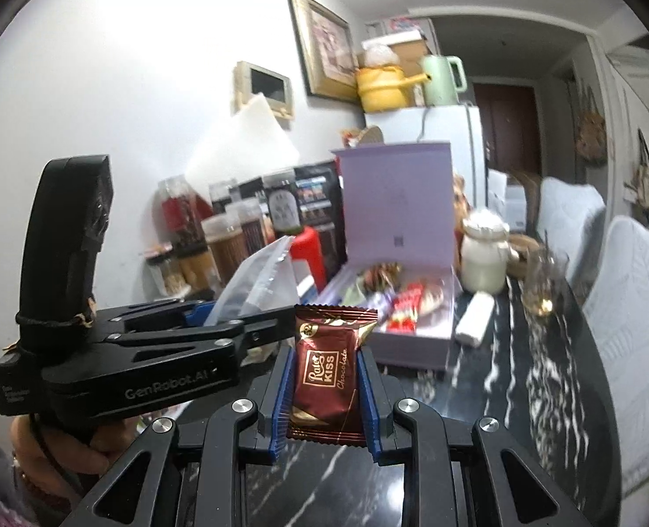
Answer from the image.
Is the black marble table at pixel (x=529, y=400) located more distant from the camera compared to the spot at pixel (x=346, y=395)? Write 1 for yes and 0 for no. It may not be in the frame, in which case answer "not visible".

1

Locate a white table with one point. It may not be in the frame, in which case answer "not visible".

not visible

